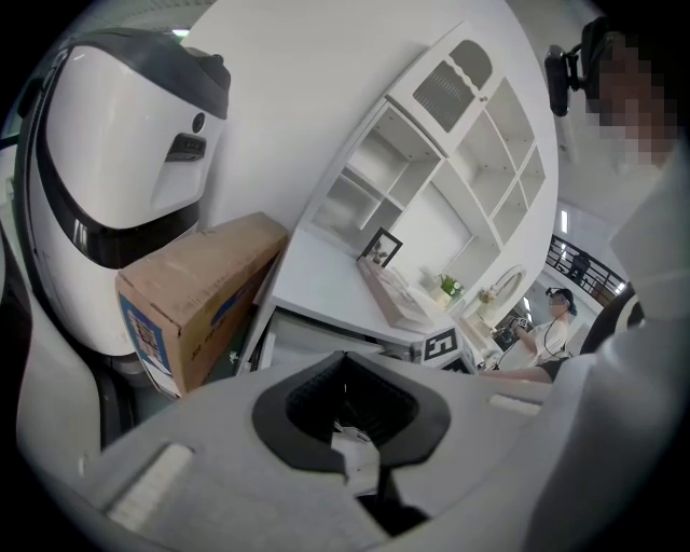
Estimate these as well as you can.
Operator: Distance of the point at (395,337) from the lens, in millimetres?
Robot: I'd say 328 millimetres.
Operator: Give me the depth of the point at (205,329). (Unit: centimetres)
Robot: Its depth is about 26.2 centimetres.
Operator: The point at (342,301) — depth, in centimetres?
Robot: Somewhere near 32.2 centimetres.
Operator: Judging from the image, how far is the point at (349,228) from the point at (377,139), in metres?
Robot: Around 0.450 metres, point to point.
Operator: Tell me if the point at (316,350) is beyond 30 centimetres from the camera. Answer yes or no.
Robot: Yes
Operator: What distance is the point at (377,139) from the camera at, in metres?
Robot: Roughly 0.612 metres from the viewpoint.
